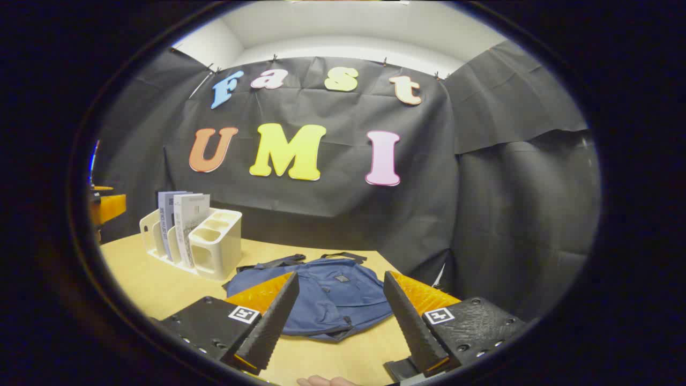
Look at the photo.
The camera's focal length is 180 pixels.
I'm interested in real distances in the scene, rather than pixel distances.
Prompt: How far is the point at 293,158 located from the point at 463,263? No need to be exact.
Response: It's about 97 cm.

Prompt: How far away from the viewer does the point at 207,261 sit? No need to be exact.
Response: Looks like 32 cm.

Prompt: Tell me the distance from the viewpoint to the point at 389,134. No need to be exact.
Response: Around 73 cm.

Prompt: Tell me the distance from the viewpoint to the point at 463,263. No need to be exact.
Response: About 64 cm.

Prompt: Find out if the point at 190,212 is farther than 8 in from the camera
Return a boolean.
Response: true

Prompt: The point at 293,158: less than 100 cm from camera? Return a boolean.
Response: true

